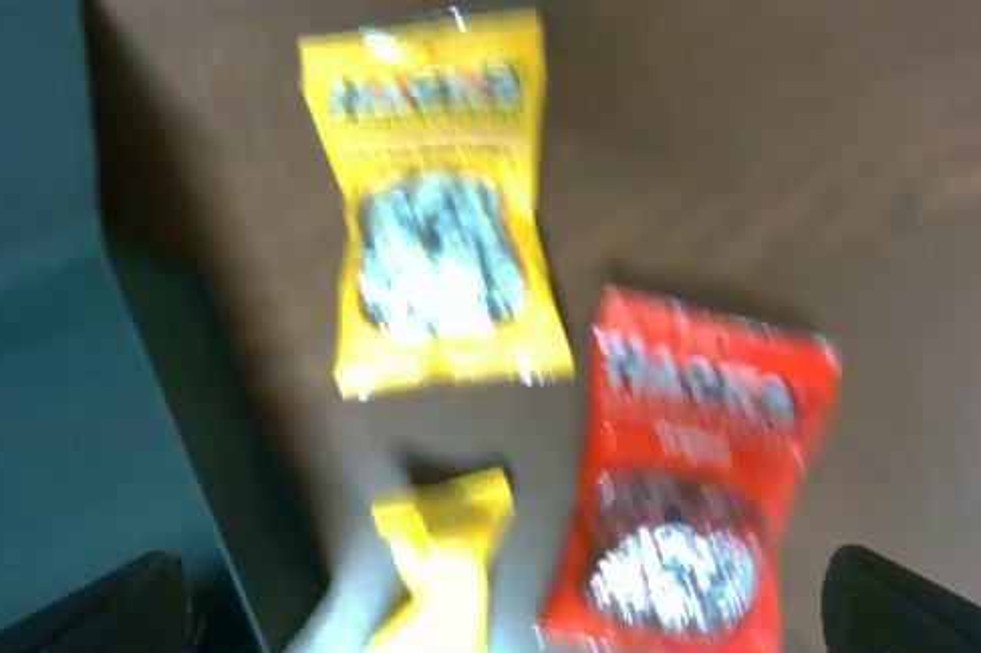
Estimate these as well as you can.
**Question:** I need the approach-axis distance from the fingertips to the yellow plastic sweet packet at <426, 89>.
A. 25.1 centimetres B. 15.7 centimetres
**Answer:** A

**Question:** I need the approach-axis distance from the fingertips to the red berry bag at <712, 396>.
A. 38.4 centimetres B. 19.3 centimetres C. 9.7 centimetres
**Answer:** B

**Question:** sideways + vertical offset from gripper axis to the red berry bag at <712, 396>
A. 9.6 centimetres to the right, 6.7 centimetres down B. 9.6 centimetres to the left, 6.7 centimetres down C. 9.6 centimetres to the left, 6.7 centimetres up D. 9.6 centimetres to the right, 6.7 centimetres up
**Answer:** A

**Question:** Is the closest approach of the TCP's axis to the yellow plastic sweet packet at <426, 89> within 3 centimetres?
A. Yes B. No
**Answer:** B

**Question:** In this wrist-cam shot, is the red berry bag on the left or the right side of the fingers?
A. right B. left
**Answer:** A

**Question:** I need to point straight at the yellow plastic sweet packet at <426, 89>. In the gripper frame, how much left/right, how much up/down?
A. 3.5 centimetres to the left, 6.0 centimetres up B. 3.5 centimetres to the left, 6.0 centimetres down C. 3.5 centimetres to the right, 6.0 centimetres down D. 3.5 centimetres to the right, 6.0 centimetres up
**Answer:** A

